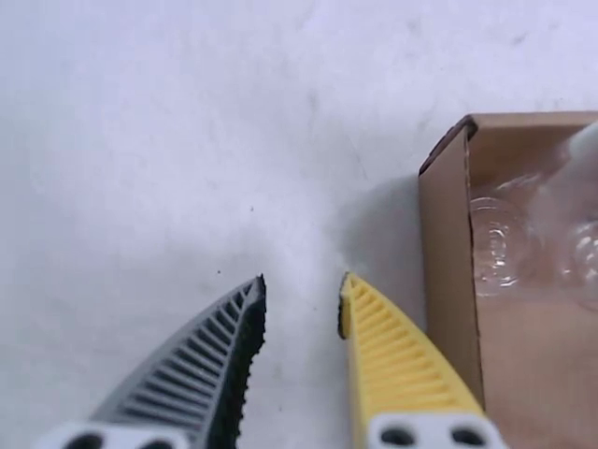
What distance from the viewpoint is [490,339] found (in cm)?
14.9

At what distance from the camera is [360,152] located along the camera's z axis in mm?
160

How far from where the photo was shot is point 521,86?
16.7 cm

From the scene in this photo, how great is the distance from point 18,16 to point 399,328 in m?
0.178

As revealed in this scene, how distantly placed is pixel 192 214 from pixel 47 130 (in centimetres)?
6.2

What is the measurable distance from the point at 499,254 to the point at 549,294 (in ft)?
0.074

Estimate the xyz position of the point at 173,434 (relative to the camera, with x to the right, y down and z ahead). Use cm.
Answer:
(-2.0, 3.7, 7.4)

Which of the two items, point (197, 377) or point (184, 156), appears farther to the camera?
point (184, 156)

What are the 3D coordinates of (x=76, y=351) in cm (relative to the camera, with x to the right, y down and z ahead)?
(-7.3, 4.5, 14.6)

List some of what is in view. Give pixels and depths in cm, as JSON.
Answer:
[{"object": "box wall", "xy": [448, 253], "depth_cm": 12.7}]

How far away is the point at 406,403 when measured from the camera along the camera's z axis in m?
0.083

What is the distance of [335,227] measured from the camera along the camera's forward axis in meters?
0.156

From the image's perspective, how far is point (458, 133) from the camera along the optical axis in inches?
4.70

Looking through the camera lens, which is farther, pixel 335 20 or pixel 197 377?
pixel 335 20

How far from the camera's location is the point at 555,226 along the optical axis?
0.155 metres

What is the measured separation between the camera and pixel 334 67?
16.5cm

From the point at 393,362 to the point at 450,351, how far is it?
3.9 cm
